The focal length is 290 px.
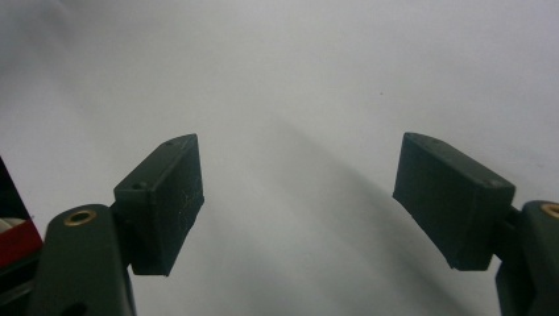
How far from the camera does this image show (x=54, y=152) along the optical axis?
22.7cm

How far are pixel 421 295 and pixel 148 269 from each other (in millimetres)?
110

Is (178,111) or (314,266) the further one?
(178,111)

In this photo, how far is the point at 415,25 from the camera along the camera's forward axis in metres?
0.172

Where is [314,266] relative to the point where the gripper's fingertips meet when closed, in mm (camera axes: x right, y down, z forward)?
(8, 44, 26)

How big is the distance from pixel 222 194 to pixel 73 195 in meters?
0.119

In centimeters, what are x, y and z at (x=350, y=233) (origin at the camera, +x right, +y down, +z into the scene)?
(3.5, 3.6, 13.9)

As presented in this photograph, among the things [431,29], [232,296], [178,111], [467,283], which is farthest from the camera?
[178,111]

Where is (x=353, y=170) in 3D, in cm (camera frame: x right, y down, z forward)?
(4.0, 0.6, 15.0)

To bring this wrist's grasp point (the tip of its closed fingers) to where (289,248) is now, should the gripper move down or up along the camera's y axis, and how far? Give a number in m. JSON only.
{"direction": "down", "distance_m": 0.037}

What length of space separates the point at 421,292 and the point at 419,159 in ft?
0.220

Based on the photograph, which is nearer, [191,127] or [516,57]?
[516,57]

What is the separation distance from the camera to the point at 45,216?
0.664ft

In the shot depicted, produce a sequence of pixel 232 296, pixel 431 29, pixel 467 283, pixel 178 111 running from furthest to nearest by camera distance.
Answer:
1. pixel 178 111
2. pixel 431 29
3. pixel 232 296
4. pixel 467 283

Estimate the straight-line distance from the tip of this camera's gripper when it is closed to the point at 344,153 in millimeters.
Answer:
52

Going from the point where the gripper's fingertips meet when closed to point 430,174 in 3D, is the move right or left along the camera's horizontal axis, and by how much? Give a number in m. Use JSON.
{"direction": "right", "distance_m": 0.038}

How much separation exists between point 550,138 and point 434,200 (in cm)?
9.0

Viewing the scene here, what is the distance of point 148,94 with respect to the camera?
0.220 meters

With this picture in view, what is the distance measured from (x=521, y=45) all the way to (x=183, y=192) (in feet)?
0.597

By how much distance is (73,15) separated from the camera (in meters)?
0.305

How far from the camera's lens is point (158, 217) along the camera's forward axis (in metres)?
0.072

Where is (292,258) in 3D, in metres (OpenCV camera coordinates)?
(0.007, 0.050, 0.142)

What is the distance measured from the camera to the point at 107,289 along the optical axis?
51 millimetres

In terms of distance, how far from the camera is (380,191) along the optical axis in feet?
0.467

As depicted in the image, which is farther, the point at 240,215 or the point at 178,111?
the point at 178,111

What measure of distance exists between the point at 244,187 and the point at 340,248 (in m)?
0.063

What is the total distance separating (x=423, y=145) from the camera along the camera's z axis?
90 millimetres
